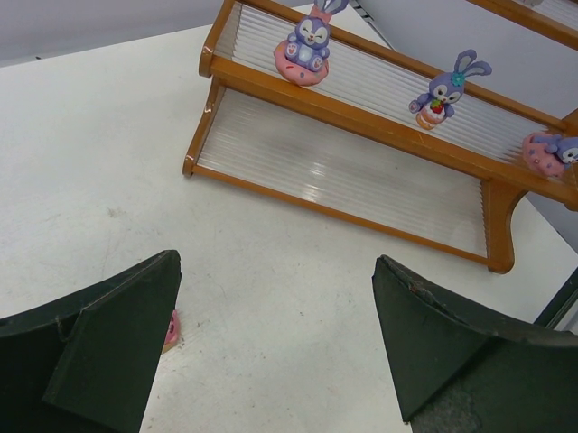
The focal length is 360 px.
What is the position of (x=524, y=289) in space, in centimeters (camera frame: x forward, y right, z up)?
(55.6, 37.5, -10.9)

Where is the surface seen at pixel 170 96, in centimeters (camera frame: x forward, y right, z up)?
(52.2, -17.3, 18.4)

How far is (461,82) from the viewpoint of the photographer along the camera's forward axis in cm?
37.3

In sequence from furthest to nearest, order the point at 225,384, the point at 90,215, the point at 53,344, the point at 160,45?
the point at 160,45
the point at 90,215
the point at 225,384
the point at 53,344

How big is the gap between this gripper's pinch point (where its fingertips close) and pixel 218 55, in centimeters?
28.6

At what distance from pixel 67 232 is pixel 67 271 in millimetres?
47

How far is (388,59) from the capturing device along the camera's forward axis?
0.447 m

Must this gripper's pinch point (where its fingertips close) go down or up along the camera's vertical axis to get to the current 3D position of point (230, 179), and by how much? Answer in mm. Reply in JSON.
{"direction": "up", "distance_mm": 71}

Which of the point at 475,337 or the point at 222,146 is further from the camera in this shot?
the point at 222,146

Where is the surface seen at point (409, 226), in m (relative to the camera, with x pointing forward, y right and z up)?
(0.539, 0.186, -0.010)

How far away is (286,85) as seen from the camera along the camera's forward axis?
1.219 ft

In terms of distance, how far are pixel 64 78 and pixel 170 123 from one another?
0.154 metres

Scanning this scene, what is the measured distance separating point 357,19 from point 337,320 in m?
0.635

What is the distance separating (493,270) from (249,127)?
1.403 ft

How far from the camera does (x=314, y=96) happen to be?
1.233 ft

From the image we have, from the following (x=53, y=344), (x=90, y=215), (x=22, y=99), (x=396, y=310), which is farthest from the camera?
(x=22, y=99)

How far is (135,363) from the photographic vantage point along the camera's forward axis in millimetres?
106

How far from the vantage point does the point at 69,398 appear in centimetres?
7.4

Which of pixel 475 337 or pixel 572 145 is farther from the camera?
pixel 572 145

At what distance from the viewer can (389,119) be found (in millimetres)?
395

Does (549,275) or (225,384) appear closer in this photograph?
(225,384)

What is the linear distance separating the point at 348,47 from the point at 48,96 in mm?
397

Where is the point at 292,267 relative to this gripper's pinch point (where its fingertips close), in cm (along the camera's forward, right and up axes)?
(31.1, 1.1, -4.4)

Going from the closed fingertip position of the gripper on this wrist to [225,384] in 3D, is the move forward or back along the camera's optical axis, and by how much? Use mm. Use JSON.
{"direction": "forward", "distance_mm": 230}

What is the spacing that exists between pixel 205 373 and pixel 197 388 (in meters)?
0.017

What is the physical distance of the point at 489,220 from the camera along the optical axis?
58.0 centimetres

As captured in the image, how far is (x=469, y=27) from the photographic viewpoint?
66.1 cm
